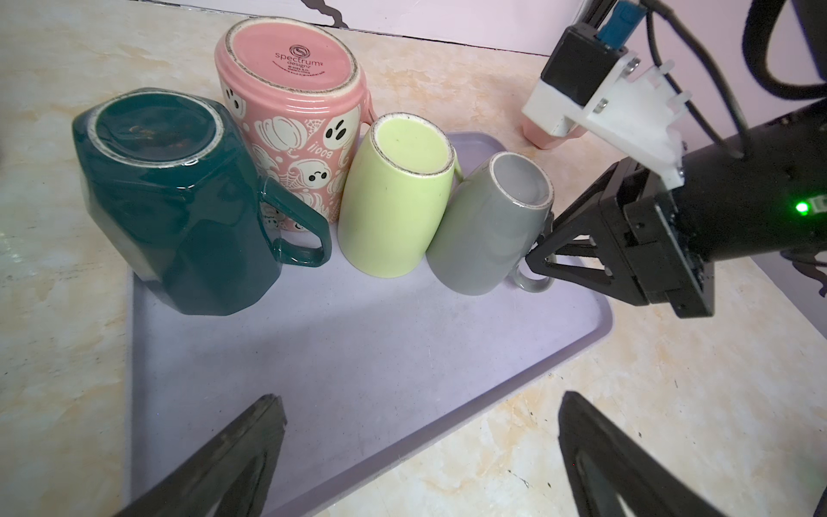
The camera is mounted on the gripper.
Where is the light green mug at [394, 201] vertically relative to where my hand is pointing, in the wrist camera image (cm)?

Up by 2.9 centimetres

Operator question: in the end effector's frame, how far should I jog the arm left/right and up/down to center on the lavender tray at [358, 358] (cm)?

Left by 4.3 centimetres; down by 7.3 centimetres

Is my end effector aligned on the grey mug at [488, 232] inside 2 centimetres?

Nope

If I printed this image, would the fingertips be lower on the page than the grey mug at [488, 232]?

Yep

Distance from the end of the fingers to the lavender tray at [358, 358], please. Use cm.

12.4 centimetres

